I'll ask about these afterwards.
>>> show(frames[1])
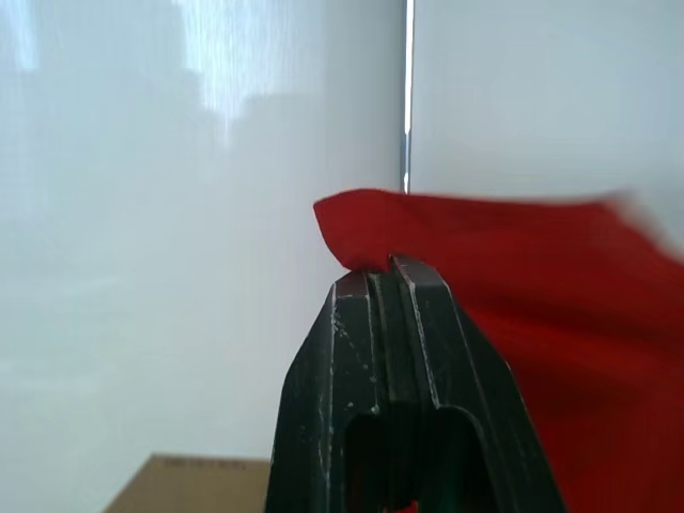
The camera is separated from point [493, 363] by 6 cm.
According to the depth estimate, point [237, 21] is 47 cm from the camera.
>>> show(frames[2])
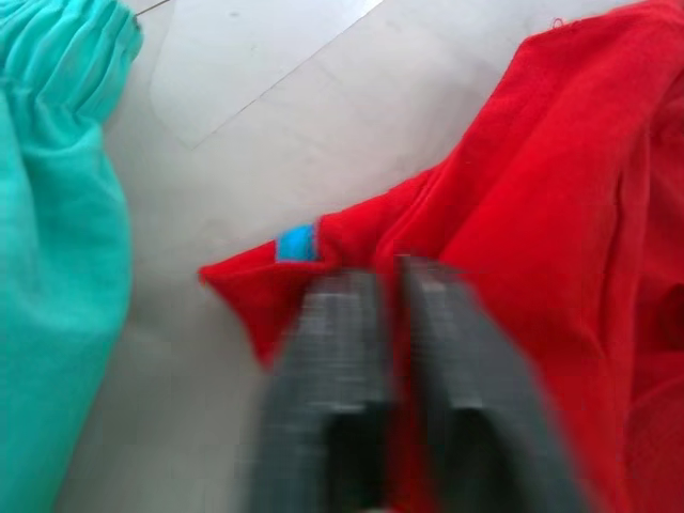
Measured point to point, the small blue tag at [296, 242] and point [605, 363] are 7 cm apart.
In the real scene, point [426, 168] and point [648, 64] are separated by 6 cm, point to point.
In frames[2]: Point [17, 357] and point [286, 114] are 9 cm apart.
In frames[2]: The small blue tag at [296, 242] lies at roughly 10 cm from the camera.
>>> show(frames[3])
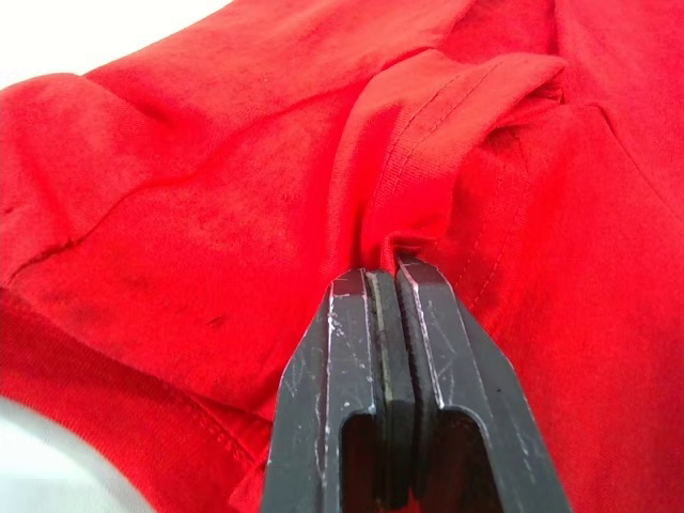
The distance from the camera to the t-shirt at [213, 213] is 10 cm.
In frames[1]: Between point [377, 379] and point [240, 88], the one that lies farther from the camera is point [240, 88].
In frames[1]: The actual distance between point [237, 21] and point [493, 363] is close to 51 cm.
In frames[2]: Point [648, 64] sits 11 cm from the camera.
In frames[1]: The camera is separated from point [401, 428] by 6 cm.
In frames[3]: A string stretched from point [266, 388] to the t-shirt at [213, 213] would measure 4 cm.
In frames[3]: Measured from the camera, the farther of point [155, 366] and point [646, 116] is point [646, 116].
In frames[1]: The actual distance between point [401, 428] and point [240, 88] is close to 49 cm.
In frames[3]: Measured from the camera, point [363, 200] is 10 cm away.
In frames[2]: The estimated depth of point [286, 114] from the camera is 12 cm.
